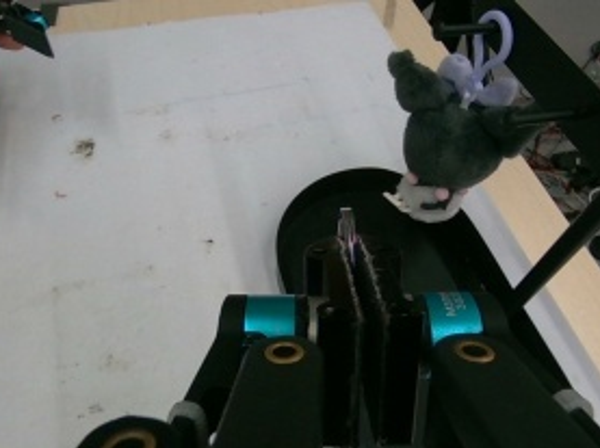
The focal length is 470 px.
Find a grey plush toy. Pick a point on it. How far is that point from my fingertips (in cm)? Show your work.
Where the fingertips would meet: at (338, 286), depth ≈ 11.2 cm
Grey plush toy: at (462, 135), depth ≈ 27.7 cm
Ahead = object depth − fingertip depth = 27.7 − 11.2 = 16.5 cm
Right of the fingertips ≈ 8.6 cm
Down from the fingertips ≈ -8.0 cm
Total distance = √(ahead² + right² + down²) = √(16.5² + 8.6² + (-8.0)²) = 20.3 cm
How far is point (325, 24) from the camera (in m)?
0.537
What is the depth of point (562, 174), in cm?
128.3
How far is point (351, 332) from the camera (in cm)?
8.2
